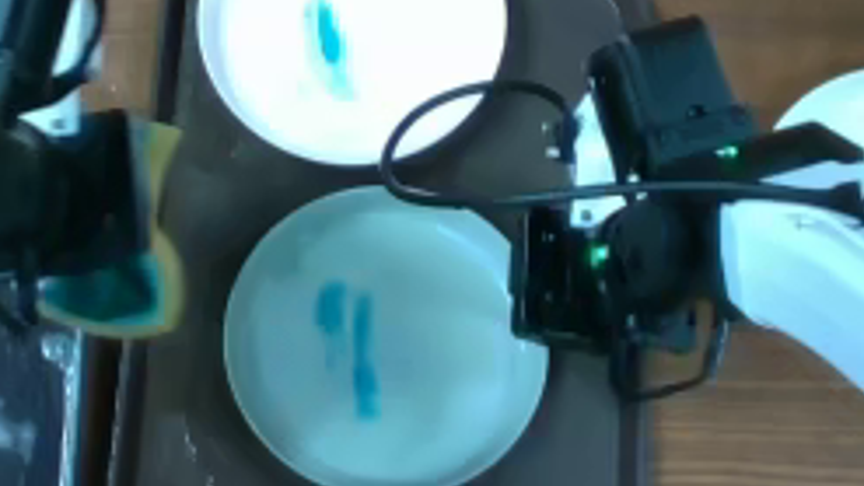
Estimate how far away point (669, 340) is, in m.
0.83
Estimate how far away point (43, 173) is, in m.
0.66
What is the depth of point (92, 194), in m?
0.70
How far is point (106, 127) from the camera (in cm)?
70.3
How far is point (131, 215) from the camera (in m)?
0.70
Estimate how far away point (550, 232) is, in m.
0.83
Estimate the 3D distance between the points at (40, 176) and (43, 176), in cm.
0.4
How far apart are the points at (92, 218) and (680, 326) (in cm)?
32.7
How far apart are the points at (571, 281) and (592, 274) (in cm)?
2.0
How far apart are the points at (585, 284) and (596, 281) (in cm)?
1.0
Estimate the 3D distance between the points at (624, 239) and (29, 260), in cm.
28.8
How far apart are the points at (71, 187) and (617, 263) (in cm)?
27.5
